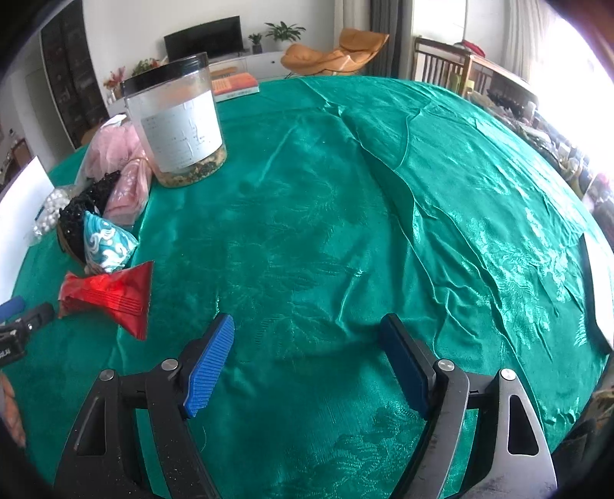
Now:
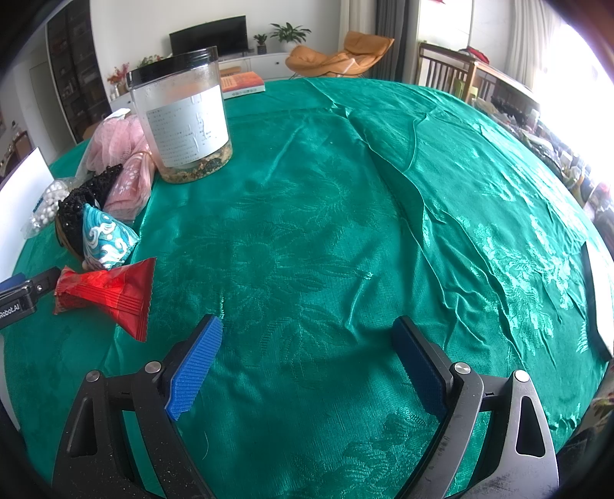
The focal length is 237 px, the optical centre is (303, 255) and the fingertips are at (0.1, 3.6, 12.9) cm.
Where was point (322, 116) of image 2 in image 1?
[316, 115]
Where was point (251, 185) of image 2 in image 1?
[245, 187]
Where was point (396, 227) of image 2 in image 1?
[386, 223]
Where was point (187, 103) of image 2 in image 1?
[180, 109]
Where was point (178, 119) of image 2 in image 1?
[172, 125]
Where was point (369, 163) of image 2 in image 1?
[361, 161]
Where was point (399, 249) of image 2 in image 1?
[389, 245]
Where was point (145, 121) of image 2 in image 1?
[140, 128]
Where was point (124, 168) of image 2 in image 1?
[122, 174]
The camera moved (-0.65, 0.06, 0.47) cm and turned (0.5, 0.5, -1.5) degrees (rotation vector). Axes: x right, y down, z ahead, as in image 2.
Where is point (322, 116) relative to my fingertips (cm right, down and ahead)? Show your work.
In image 1: (316, 115)
Lens distortion: too large to triangulate
Depth by eye ≈ 27.8 cm
Right of the camera ≈ 2.6 cm
Down from the camera ≈ -18.7 cm
From the fingertips = (right, down, depth) − fingertips = (2.6, -18.7, 27.8) − (0.1, 3.6, 12.9) = (2.5, -22.3, 14.9) cm
Between the fingers? no
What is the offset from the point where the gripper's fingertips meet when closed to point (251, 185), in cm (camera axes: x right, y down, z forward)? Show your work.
In image 1: (245, 187)
Lens distortion: small
Corrected for the turn = (245, 187) rotated by (-0.5, -0.5, 1.5) degrees = (245, 188)
Disparity in x = 245 − 251 = -6 px, too small to triangulate
Depth by eye ≈ 18.8 cm
Right of the camera ≈ -4.3 cm
Down from the camera ≈ -5.8 cm
From the fingertips = (right, down, depth) − fingertips = (-4.3, -5.8, 18.8) − (0.1, 3.6, 12.9) = (-4.4, -9.4, 5.9) cm
Between the fingers? no
